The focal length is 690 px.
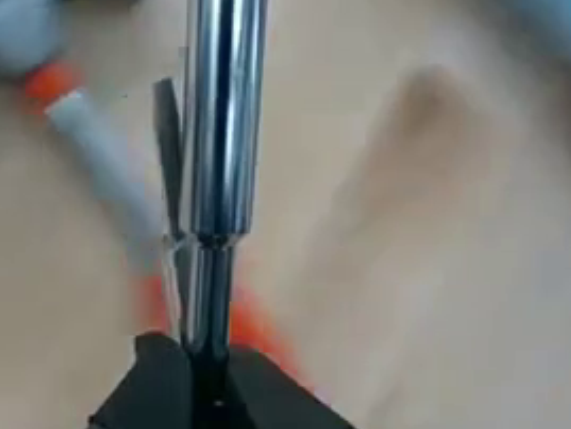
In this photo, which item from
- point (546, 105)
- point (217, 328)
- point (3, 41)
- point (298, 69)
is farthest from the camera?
point (546, 105)

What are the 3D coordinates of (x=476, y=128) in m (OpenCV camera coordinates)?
(0.054, -0.025, 0.220)

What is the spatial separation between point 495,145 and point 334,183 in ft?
0.177

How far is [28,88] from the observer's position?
162 mm

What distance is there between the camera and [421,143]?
0.212 m

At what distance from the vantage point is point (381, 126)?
0.206 meters

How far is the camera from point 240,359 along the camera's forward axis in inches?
3.71

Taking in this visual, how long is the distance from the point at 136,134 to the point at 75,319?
0.050m

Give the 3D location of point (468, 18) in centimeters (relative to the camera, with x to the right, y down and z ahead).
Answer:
(5.1, -5.7, 21.8)

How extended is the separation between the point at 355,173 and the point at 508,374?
80 mm

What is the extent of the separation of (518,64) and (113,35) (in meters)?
0.123

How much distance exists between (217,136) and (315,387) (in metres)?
0.123

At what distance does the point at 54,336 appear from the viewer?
16.6cm

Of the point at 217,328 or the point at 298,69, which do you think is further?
the point at 298,69

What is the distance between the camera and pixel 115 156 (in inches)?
6.81

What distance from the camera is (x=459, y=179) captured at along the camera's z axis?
0.712 feet

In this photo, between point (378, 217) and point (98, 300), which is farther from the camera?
point (378, 217)

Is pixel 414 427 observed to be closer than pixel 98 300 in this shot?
No

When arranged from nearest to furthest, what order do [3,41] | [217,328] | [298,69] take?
[217,328] < [3,41] < [298,69]

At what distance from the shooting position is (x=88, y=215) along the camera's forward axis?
0.170m

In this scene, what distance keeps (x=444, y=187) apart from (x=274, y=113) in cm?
5.7

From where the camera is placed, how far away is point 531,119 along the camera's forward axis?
0.228 meters

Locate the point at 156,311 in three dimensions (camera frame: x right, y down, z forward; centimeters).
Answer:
(-3.4, 2.5, 17.8)
